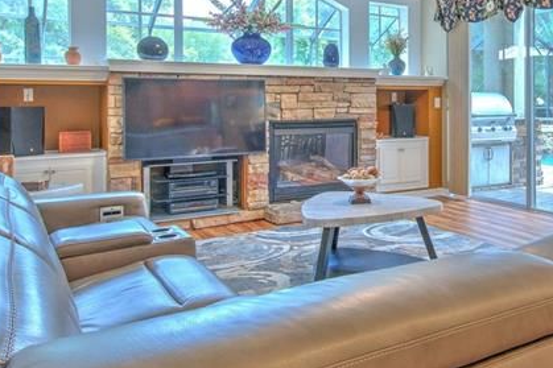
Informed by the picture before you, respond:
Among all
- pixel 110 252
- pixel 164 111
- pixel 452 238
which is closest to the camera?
pixel 110 252

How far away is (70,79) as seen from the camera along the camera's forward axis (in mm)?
5059

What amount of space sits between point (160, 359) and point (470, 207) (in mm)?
5251

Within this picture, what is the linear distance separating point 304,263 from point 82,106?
8.72 feet

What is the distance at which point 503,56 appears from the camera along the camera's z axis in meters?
5.56

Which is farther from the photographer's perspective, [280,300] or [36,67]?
[36,67]

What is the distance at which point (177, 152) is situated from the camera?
5.36 m

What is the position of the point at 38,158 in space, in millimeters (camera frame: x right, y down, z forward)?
(-1756, -243, 4948)

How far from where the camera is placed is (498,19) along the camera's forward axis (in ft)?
18.3

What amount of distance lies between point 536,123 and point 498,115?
574 millimetres

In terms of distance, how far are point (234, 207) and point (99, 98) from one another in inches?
60.5

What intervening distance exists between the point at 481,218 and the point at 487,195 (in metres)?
1.00

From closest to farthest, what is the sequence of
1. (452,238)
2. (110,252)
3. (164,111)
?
(110,252), (452,238), (164,111)

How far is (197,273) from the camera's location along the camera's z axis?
2.26 metres

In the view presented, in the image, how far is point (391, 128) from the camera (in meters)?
6.40

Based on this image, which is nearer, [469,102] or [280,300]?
[280,300]

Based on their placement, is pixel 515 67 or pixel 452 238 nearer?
pixel 452 238

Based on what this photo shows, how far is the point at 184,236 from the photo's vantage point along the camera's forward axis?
9.13ft

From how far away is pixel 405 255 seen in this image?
12.9ft

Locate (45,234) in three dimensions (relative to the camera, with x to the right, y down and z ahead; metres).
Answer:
(-0.78, 0.15, 2.31)

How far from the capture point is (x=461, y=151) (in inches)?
242

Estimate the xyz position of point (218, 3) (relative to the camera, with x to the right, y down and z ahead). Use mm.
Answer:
(-522, -1761, 5537)

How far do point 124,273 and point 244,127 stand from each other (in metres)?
3.20
